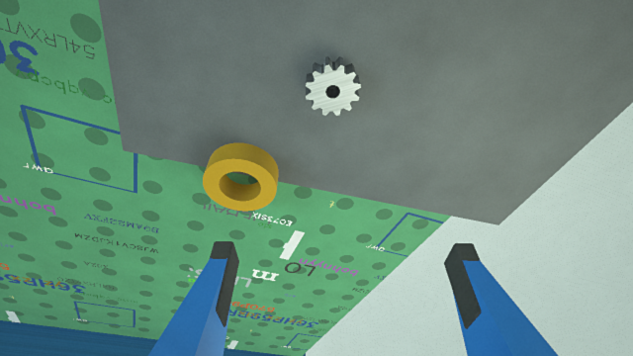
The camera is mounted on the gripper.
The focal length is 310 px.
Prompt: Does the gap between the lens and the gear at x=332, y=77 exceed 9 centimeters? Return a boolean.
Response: True

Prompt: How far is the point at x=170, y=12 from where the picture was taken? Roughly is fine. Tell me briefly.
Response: The camera is 17 centimeters from the point at x=170, y=12.

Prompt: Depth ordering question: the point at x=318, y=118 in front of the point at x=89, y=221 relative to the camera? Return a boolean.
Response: True

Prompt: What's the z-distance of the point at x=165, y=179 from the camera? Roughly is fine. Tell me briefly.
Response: 26 centimeters or so.

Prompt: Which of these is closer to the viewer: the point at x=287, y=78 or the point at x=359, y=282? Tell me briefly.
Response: The point at x=287, y=78 is in front.

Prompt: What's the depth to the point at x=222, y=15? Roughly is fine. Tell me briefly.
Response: Looks like 17 centimeters.

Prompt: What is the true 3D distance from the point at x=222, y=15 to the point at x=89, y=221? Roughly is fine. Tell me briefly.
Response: roughly 24 centimeters

